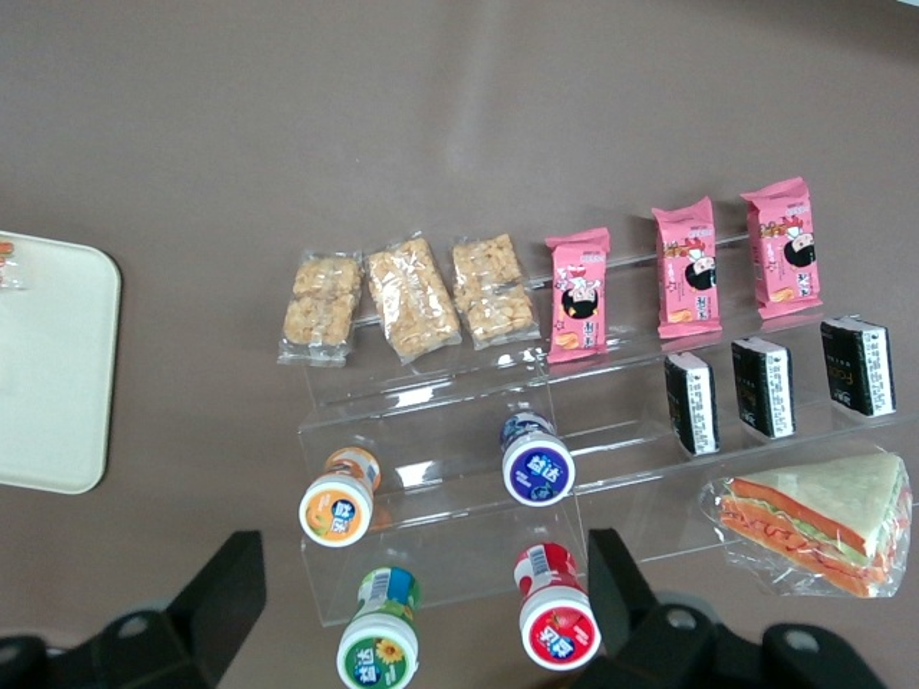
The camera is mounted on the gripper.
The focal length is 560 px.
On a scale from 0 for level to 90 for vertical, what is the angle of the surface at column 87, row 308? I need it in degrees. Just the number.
0

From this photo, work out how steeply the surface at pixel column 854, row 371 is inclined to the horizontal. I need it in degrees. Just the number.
86

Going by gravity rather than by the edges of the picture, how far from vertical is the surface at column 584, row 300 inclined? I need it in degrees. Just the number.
89

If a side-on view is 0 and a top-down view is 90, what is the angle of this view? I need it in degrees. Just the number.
82

